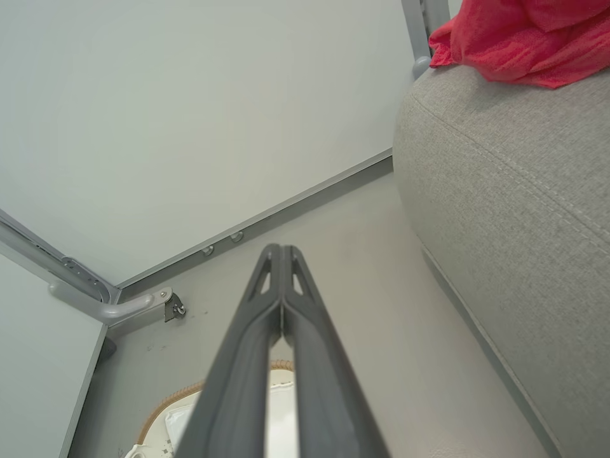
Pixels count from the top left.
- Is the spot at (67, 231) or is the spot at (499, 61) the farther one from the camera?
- the spot at (67, 231)
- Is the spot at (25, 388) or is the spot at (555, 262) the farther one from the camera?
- the spot at (25, 388)
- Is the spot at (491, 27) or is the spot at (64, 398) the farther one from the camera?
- the spot at (64, 398)
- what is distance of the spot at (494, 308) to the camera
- 30.1 cm
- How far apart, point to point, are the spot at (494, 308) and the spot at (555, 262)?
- 10.3 cm
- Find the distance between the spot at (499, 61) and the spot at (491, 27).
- 2.6 cm
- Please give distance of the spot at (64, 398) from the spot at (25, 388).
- 8.8 cm
